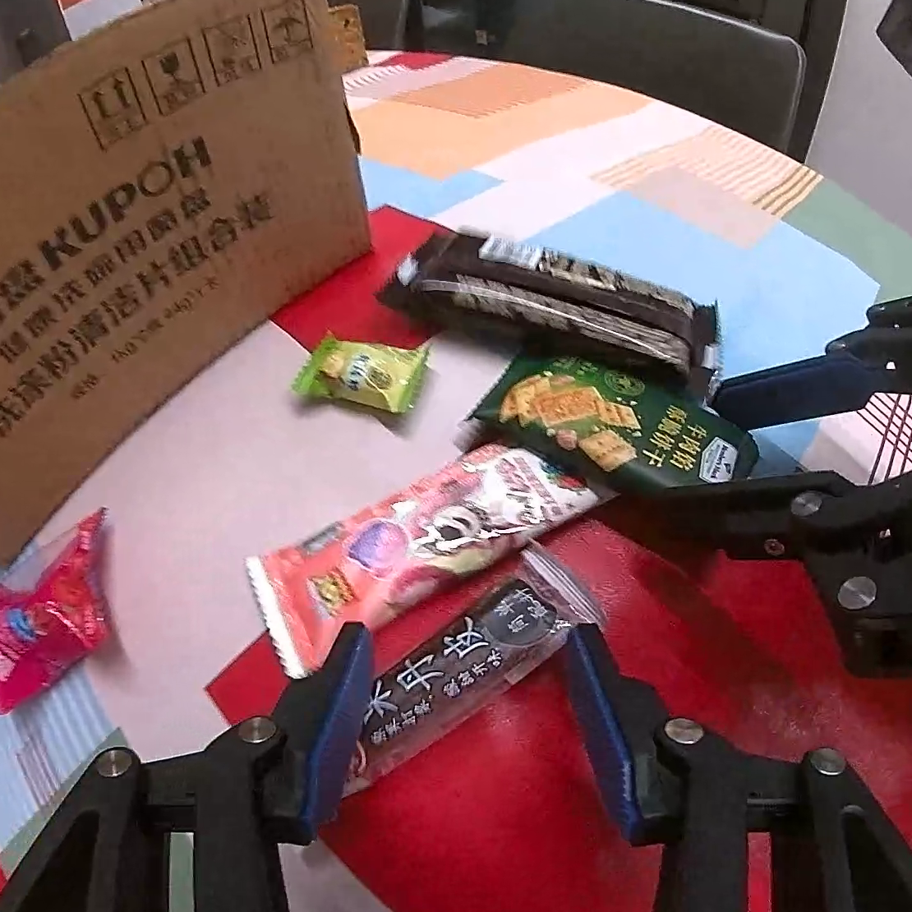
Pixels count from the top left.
Q1. Using the wrist camera's axes, express the position of the red-and-white packet near (362, 570) relative to the small green packet near (619, 429) as left/right, up/down and forward/back distances.
A1. left 2.9 inches, down 1.6 inches, back 0.3 inches

Q2. Which way sideways should the cardboard box near (162, 181) move so that it sits halfway across the photo horizontally?
A2. right

Q3. Regarding the picture, is the small green packet near (619, 429) down or up from the cardboard box near (162, 181)?
A3. down

